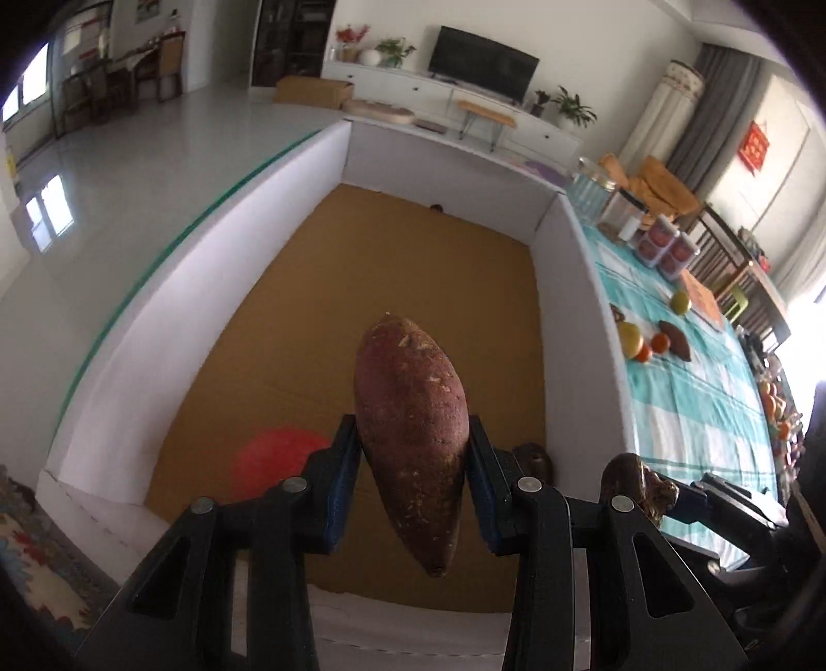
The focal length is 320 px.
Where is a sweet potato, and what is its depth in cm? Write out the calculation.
Location: (411, 406)
Endpoints: (364, 449), (467, 441)
Apparent span = sqrt((467 - 364)^2 + (449 - 441)^2) = 103 px
Physical span: about 3.3 cm
Depth = focal length * physical span / apparent span = 320 * 3.3 / 103 = 10.3 cm
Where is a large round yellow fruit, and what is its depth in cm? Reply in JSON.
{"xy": [632, 341], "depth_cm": 31.9}
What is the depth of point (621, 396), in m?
0.174
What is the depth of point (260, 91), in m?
2.096
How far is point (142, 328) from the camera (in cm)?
12.3
